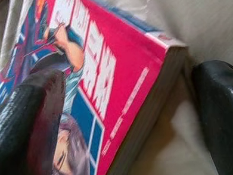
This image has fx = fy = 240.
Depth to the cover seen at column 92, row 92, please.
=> 12.6 cm.
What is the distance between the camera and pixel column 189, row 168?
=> 9.0 cm.
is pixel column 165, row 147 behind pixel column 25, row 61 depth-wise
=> No.
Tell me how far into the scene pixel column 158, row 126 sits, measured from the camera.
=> 10.1 cm.
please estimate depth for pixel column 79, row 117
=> 13.4 cm.
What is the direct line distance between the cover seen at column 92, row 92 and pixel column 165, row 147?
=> 4.8 cm.
